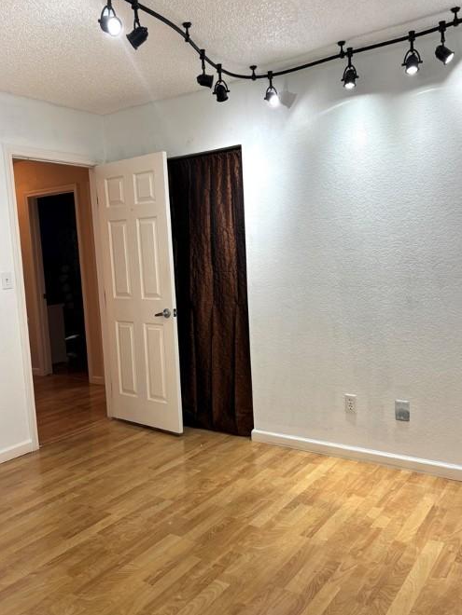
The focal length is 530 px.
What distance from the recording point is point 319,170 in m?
3.44

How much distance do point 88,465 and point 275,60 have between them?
2.93 meters

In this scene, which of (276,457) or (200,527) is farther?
(276,457)

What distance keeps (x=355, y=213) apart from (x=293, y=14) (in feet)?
3.92

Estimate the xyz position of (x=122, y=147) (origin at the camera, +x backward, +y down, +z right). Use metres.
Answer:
(-4.40, -1.33, -0.90)

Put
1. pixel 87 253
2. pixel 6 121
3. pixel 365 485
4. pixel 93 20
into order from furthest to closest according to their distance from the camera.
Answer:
pixel 87 253 > pixel 6 121 > pixel 365 485 > pixel 93 20

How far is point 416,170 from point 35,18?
218 centimetres

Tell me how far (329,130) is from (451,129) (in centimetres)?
74

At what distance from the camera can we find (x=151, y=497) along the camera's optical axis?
3.09 metres

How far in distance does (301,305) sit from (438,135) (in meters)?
1.32

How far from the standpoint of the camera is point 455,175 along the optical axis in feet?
9.79

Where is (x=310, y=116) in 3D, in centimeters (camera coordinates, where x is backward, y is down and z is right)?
(-345, -123, 51)

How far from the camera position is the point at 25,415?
386 cm

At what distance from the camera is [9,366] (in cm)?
377

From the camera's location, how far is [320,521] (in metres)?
2.75

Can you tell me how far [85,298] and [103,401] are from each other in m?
1.23

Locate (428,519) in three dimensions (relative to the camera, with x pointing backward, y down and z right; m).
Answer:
(-2.72, 1.08, 1.01)

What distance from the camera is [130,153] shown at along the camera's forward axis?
4357 mm

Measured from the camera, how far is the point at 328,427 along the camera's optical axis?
3.60 m

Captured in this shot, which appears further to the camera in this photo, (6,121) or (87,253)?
(87,253)

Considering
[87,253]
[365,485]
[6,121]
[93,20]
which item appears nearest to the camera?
[93,20]

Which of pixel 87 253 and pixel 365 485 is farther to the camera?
pixel 87 253

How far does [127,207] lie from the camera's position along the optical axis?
415 cm
